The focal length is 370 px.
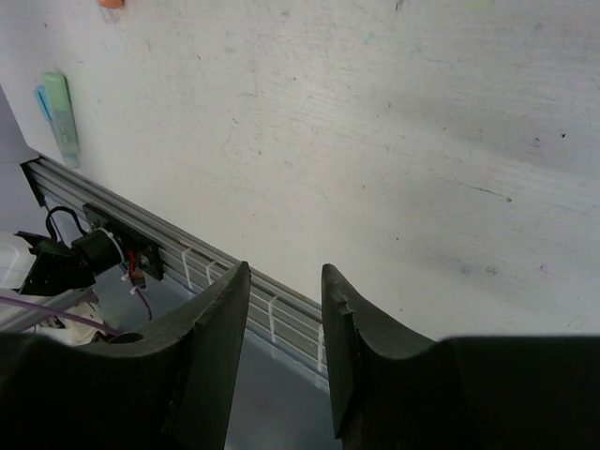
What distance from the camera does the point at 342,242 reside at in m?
0.29

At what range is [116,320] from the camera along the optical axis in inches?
33.83

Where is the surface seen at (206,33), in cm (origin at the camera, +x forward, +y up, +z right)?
(27.8, 15.1, -7.1)

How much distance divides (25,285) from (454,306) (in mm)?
502

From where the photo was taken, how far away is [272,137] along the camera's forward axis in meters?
0.29

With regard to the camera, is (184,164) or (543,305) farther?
(184,164)

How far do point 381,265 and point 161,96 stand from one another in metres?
0.26

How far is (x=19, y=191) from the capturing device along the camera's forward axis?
72.4cm

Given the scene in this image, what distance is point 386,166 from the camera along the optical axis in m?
0.24

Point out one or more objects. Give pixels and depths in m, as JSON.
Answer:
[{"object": "highlighter", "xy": [59, 112], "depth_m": 0.473}]

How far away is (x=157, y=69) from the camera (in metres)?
0.33

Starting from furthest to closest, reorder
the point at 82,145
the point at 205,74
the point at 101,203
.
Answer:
the point at 101,203 → the point at 82,145 → the point at 205,74

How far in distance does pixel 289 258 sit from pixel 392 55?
197 mm

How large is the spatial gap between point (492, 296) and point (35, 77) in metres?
0.62

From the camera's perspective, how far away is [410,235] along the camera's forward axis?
0.819ft

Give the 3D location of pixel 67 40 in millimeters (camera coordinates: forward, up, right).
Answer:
(407, 213, -261)

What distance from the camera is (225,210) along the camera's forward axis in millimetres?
371
